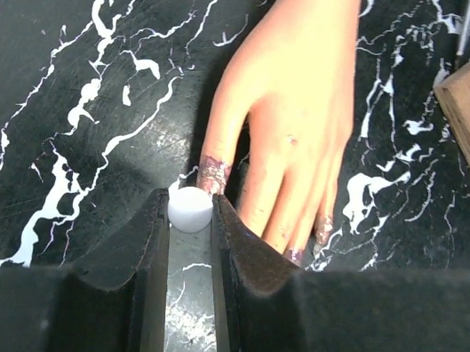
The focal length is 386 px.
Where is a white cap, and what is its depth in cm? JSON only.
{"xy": [190, 209], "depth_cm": 12.9}
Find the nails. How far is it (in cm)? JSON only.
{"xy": [214, 172], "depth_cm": 20.2}
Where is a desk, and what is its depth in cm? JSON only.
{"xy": [4, 73], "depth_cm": 19.9}
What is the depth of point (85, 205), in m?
0.21
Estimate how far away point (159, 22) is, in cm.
21.6
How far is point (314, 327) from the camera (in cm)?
3.4
